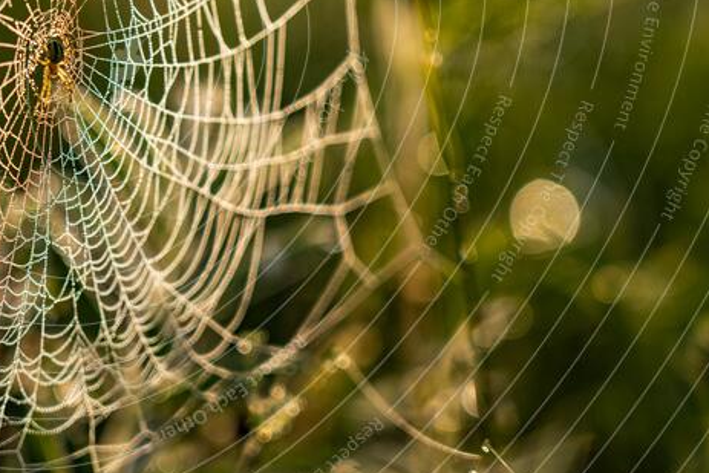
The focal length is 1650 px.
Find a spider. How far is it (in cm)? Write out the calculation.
Location: (51, 74)
Edges: (45, 114), (57, 37)
Apparent size = √((57 − 45)² + (114 − 37)²) = 78 px
Physical size ≈ 1.9 cm
Distance = focal length × physical size ÷ apparent size = 1650 × 1.9 ÷ 78 = 40.2 cm
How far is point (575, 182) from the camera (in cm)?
36.6
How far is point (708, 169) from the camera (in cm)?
36.9
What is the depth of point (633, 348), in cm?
35.3
